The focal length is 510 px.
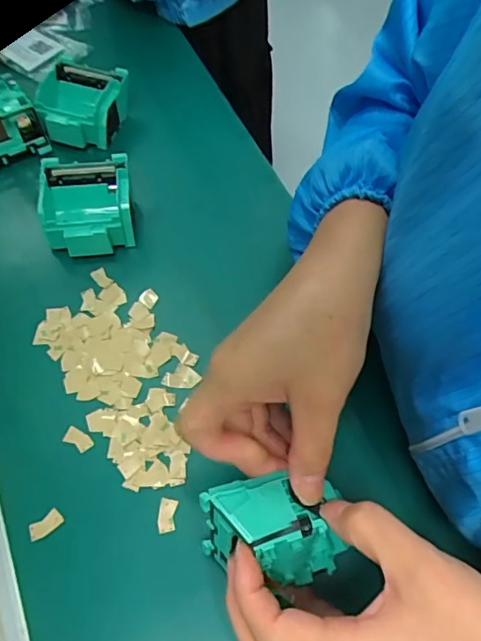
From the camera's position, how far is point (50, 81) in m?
0.467

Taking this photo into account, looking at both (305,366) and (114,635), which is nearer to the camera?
(305,366)

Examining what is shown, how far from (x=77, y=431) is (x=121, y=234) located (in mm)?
161

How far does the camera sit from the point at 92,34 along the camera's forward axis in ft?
1.735

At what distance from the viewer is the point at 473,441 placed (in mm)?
225

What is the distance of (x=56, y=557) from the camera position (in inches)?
12.38

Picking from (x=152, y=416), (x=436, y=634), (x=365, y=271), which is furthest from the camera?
(x=152, y=416)

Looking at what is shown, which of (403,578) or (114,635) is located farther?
(114,635)

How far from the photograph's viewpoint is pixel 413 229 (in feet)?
0.817

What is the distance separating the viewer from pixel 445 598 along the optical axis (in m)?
0.211

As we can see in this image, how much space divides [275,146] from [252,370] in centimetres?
103.4

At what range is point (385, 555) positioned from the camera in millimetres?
225

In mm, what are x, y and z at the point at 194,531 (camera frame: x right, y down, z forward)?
(-29, 134, 322)

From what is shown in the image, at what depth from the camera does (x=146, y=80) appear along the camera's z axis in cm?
46.7

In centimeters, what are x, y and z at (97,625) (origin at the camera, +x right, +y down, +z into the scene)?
(-8.5, 18.2, 30.2)

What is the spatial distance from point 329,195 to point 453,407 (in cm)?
14.2

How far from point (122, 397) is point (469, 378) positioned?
0.762 feet

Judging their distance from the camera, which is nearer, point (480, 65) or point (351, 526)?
point (480, 65)

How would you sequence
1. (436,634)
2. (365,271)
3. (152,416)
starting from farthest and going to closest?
(152,416)
(365,271)
(436,634)

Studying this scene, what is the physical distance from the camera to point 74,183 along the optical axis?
16.61 inches

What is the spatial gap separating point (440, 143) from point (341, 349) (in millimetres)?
105

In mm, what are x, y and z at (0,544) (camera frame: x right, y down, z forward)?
(-150, 140, 316)

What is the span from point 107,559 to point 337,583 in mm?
142
